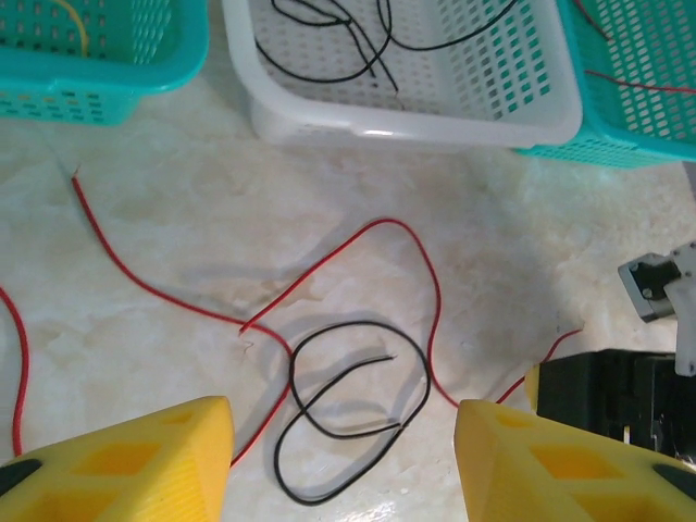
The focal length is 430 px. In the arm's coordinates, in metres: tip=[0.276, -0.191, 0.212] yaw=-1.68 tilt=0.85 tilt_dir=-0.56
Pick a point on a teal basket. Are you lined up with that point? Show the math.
Teal basket: at (146, 44)
Going straight down, the gripper lands at: (199, 399)
Offset right in the image ≈ -0.059 m
Offset up in the image ≈ 0.201 m
Image right, in the arm's axes = (cos(yaw), sin(yaw)) = (cos(-1.68), sin(-1.68)) = (-0.109, -0.994)
Image up, in the arm's axes = (-sin(yaw), cos(yaw)) = (0.994, -0.109)
Move = offset right × image right + offset up × image up = -0.059 × (-0.109, -0.994) + 0.201 × (0.994, -0.109) = (0.206, 0.037) m
Goal = tip + move = (0.276, -0.191) + (0.206, 0.037) = (0.482, -0.154) m
Length of the move = √(0.206² + 0.037²) = 0.209 m
Lined up (within 0.02 m)? 0.209 ≥ 0.02, so no
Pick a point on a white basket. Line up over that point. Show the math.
White basket: at (501, 87)
Going straight down, the gripper lands at: (199, 399)
Offset right in the image ≈ 0.211 m
Offset up in the image ≈ 0.256 m
Image right, in the arm's axes = (cos(yaw), sin(yaw)) = (cos(-1.68), sin(-1.68)) = (-0.109, -0.994)
Image up, in the arm's axes = (-sin(yaw), cos(yaw)) = (0.994, -0.109)
Move = offset right × image right + offset up × image up = 0.211 × (-0.109, -0.994) + 0.256 × (0.994, -0.109) = (0.231, -0.238) m
Goal = tip + move = (0.276, -0.191) + (0.231, -0.238) = (0.507, -0.429) m
Length of the move = √(0.231² + (-0.238)²) = 0.332 m
Lined up before the move (within 0.02 m)? 0.332 ≥ 0.02, so no
